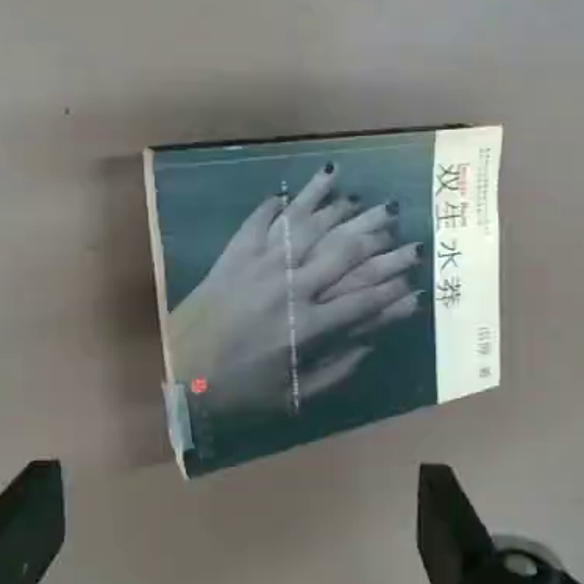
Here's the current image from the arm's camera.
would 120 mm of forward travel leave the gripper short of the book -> yes
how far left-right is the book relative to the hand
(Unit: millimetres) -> 32 to the right
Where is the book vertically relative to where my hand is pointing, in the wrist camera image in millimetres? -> 36 up
